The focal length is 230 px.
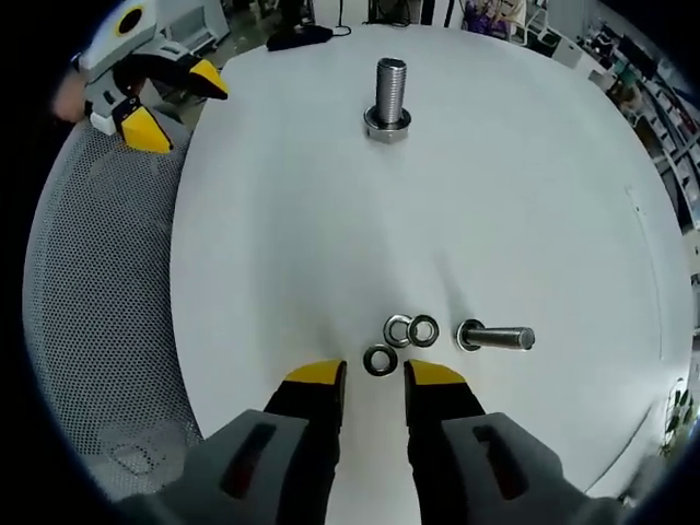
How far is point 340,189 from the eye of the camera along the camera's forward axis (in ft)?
0.511

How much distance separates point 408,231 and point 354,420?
0.407 ft

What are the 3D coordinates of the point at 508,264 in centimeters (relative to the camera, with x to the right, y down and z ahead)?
(10.0, 0.2, 14.0)

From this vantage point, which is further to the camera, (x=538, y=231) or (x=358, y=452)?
(x=538, y=231)

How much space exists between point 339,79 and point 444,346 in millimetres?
277

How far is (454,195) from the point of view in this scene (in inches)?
6.06

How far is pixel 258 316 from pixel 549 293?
208 millimetres

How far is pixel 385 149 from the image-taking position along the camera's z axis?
166 mm

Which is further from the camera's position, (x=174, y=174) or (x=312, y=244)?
(x=174, y=174)

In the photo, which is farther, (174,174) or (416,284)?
(174,174)

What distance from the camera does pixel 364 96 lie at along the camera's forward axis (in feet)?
0.614

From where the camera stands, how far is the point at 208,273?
141 mm

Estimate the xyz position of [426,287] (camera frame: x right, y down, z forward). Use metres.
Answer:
(0.037, 0.015, 0.137)

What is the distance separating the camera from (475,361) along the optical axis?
0.123 meters

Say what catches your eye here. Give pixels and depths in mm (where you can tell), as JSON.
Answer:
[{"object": "grey mesh chair", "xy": [98, 328]}, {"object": "upright threaded stud", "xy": [391, 101], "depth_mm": 131}]

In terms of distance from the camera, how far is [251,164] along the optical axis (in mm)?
166

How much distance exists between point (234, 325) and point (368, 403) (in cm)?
9.8

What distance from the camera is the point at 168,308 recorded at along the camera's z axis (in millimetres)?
135
